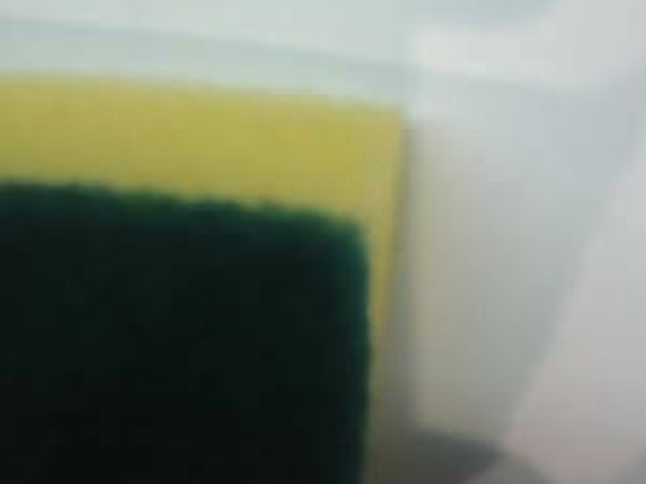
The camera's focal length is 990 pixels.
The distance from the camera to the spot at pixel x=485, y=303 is ten centimetres.
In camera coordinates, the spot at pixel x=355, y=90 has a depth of ten centimetres.
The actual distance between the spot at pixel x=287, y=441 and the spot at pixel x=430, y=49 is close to four centimetres.
